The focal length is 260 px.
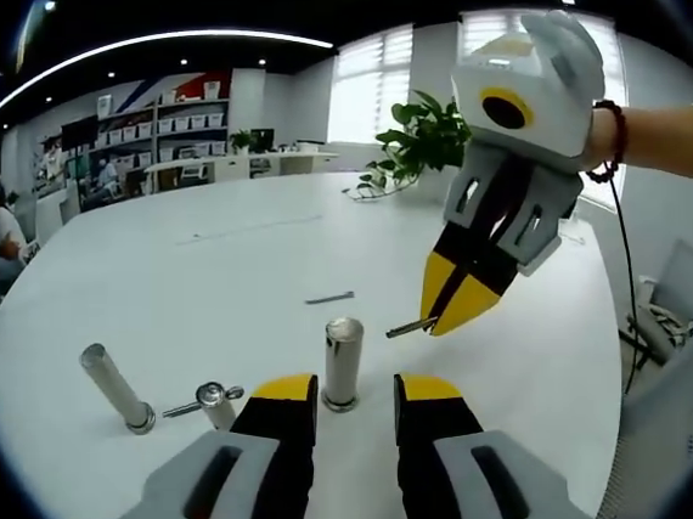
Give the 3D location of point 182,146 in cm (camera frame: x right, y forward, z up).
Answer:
(-315.2, 386.6, 217.9)

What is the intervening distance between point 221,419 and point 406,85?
3522mm

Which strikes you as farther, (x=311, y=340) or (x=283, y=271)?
(x=283, y=271)

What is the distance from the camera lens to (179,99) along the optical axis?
11.554ft

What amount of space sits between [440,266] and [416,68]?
3.26m

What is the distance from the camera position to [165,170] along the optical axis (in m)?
3.63

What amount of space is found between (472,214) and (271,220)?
1.368ft

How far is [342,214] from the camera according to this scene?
55.3 cm

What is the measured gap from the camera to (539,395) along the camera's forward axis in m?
0.15

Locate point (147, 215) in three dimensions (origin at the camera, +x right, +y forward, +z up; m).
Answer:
(-0.505, 0.502, 0.112)

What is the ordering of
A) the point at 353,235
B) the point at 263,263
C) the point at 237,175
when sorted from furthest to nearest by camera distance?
the point at 237,175, the point at 353,235, the point at 263,263

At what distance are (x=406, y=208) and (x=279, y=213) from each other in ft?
1.09

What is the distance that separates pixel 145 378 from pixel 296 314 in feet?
0.50

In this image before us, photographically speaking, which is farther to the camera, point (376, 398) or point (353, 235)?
point (353, 235)

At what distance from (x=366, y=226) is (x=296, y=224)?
0.14 metres

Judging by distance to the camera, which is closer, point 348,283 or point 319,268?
point 348,283

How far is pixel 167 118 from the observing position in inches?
136.10

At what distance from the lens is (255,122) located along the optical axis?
460.4cm

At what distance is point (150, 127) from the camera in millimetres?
3264

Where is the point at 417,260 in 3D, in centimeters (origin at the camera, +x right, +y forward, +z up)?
(10.5, 36.9, -0.2)

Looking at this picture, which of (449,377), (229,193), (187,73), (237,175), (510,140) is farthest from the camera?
(187,73)

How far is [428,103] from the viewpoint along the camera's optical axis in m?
0.68

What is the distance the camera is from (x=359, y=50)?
310.1 cm
